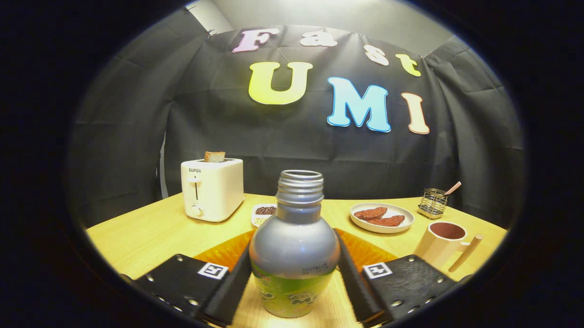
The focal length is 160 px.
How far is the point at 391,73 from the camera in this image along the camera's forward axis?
25.44 inches

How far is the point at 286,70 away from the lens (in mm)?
637

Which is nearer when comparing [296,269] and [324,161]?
[296,269]

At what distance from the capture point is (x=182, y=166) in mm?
301

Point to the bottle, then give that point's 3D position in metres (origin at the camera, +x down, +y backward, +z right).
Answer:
(294, 245), at (0.055, -0.081, 0.001)

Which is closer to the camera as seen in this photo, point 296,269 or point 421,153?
point 296,269

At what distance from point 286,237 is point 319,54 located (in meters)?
0.934

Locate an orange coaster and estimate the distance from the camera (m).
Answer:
(226,252), 0.095 m

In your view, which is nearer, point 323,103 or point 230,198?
point 230,198

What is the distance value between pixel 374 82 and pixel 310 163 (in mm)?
615

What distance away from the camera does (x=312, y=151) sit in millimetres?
642

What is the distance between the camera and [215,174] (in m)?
0.309

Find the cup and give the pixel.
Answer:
(443,242)

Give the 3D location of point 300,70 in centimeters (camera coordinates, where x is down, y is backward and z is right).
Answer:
(-52.1, -63.5, 3.6)

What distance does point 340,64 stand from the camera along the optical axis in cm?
63.9

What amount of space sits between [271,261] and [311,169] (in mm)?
575

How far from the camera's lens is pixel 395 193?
25.94 inches

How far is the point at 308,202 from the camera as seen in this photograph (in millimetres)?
90

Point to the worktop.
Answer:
(145, 235)

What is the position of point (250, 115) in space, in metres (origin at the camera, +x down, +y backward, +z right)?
(-0.240, -0.634, -0.179)

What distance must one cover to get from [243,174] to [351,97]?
0.637 m
